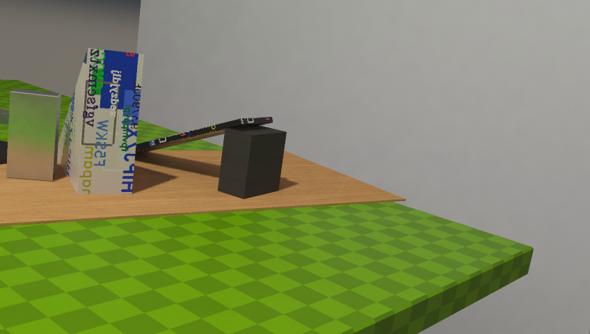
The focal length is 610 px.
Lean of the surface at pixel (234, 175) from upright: 0°
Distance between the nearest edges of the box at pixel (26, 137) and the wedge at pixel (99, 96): 10 mm
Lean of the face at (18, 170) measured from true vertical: 0°
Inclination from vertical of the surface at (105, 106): 0°
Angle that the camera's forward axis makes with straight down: 78°
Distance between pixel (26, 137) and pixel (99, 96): 79 mm
